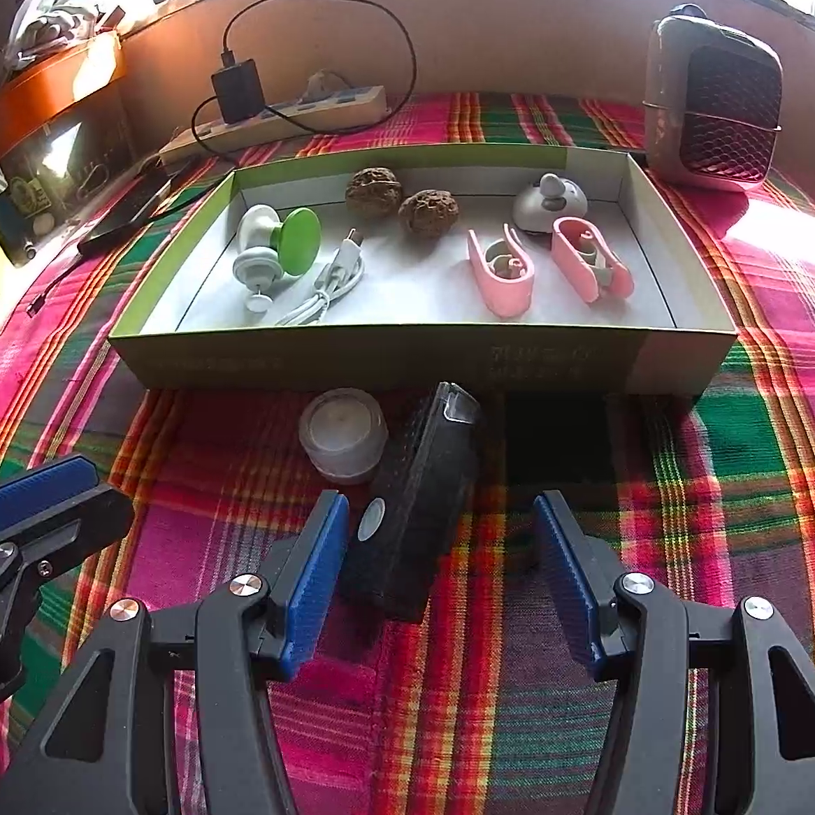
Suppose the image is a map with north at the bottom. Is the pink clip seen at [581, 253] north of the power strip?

Yes

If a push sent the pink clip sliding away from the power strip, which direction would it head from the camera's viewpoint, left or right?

Right

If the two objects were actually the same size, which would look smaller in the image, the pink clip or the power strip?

The power strip

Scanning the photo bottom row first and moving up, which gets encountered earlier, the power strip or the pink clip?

The pink clip

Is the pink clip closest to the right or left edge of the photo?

Right

